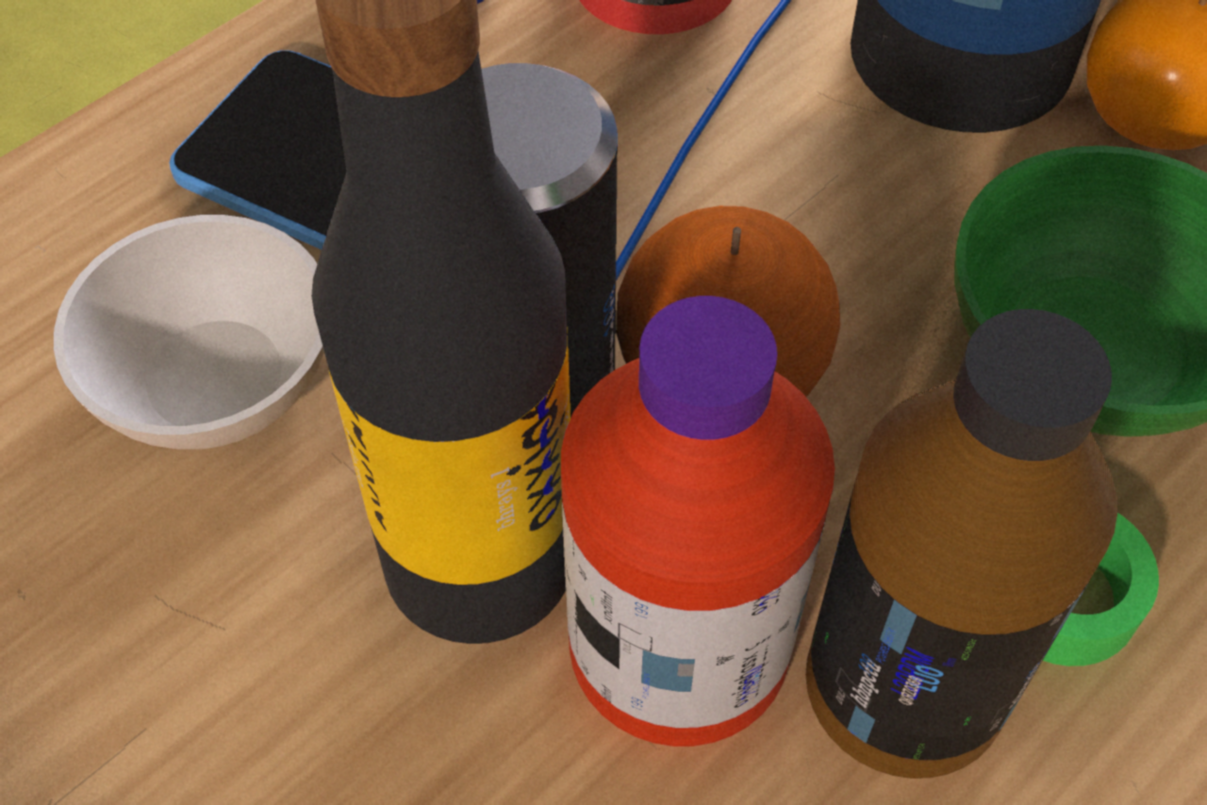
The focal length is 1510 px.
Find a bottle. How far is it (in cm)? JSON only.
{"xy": [691, 526], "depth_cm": 34.4}
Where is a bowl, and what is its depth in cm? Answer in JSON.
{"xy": [191, 332], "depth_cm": 51.5}
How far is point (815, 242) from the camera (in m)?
0.542
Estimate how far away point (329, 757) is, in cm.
43.6
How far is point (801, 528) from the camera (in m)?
0.354
